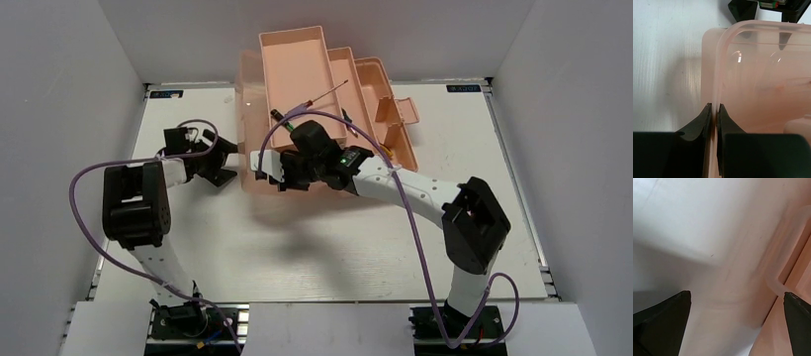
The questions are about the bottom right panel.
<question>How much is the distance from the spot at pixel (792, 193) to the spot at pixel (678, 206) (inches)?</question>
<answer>approximately 6.3 inches</answer>
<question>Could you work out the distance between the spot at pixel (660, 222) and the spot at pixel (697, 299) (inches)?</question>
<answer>approximately 3.3 inches</answer>
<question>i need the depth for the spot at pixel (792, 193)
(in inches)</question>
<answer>approximately 8.6 inches</answer>
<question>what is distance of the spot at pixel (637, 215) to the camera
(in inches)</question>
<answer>approximately 4.0 inches</answer>
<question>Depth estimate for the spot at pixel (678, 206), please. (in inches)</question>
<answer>approximately 4.5 inches</answer>
